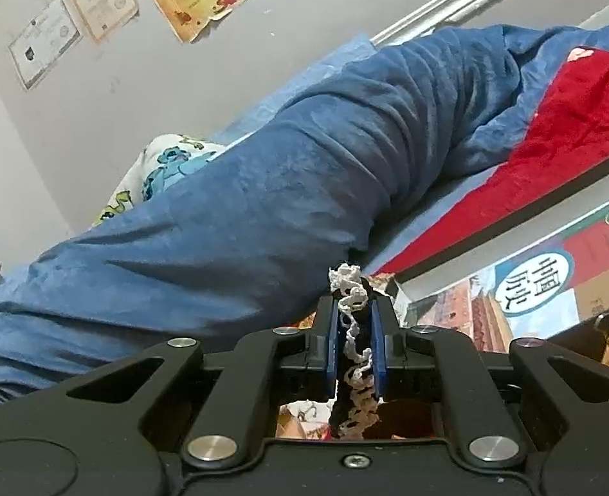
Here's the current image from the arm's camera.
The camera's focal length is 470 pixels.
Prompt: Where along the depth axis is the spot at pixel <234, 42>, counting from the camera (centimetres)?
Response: 126.6 centimetres from the camera.

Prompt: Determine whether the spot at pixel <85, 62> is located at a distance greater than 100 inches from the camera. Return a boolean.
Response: False

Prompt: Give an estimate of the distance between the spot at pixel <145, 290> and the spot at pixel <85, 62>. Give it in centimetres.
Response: Roughly 102.2 centimetres.

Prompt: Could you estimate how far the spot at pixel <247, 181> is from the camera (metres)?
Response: 0.723 metres, roughly.

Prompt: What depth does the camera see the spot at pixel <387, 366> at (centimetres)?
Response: It's 9.5 centimetres away.

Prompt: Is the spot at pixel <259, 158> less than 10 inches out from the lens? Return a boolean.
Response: False

